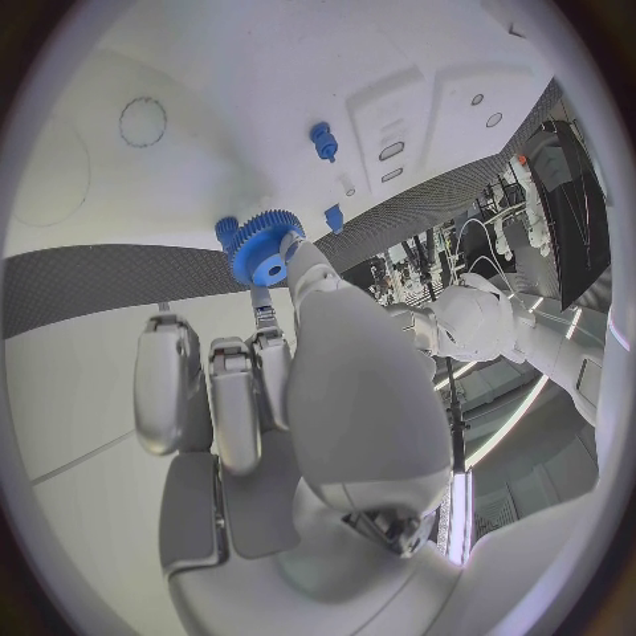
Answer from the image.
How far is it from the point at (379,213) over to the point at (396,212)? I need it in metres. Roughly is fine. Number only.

0.05

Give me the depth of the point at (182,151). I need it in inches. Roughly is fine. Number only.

3

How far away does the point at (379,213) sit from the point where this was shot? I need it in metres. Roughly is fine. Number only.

0.28

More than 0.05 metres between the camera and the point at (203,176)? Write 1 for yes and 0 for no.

1

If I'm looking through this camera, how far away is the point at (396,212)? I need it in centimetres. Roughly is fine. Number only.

29

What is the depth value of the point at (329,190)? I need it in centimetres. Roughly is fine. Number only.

17

